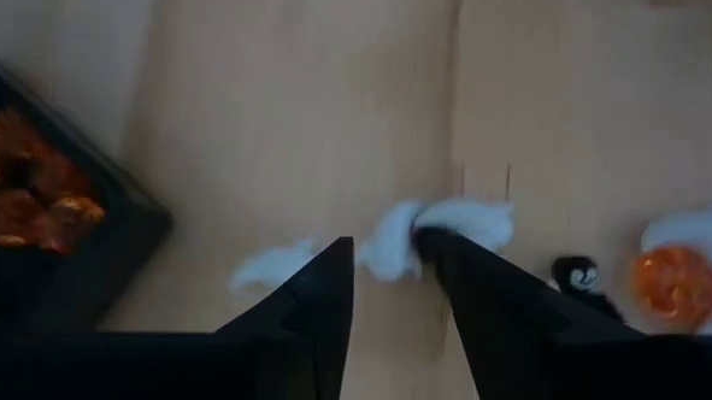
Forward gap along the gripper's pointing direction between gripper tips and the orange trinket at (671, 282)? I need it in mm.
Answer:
11
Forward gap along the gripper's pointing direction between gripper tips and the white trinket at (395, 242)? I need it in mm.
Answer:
26
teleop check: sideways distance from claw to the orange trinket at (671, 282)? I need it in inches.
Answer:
3.5 to the right
